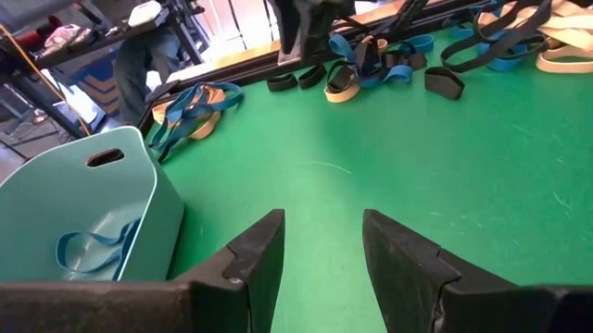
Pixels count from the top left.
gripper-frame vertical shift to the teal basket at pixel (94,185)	100 mm down
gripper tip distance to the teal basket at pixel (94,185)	405 mm
